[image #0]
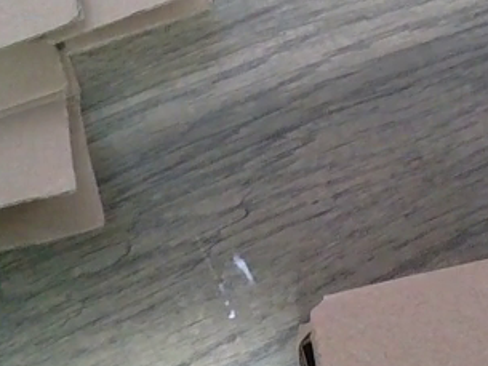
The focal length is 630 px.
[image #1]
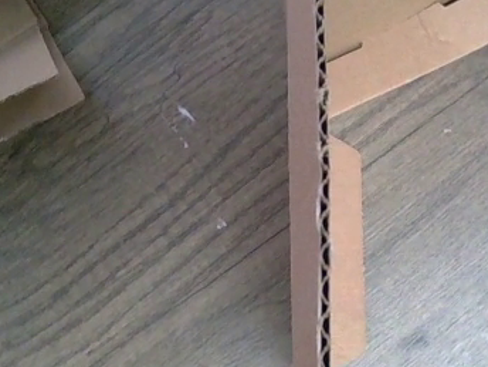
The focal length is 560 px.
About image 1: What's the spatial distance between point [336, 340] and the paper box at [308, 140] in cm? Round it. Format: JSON {"value_cm": 22}
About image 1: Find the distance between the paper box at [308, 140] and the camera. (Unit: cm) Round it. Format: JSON {"value_cm": 8}
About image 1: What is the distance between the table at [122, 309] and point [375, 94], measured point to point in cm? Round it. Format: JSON {"value_cm": 18}
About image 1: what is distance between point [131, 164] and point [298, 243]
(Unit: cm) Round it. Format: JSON {"value_cm": 24}
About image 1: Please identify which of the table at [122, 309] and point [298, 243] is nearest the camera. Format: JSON {"value": "point [298, 243]"}
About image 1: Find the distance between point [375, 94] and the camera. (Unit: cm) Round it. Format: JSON {"value_cm": 30}
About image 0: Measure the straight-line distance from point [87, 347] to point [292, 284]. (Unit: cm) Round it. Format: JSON {"value_cm": 8}
